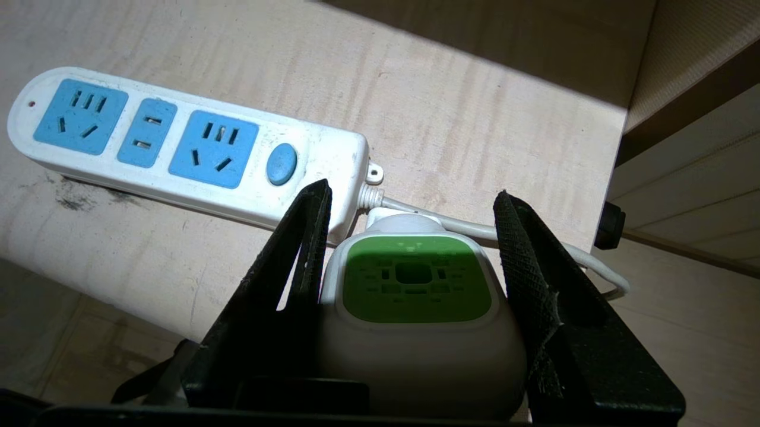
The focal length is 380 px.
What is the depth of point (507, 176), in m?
0.20
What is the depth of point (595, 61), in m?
0.23
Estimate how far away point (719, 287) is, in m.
0.99
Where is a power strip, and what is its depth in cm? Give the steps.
Position in the image: (220, 158)
Edge pixels: (181, 206), (207, 98)
Size in pixels = sqrt((207 - 181)^2 + (206 - 98)^2) = 111 px
True size ≈ 5.3 cm
Distance = focal length * true size / size in pixels = 380 * 5.3 / 111 = 18.1 cm
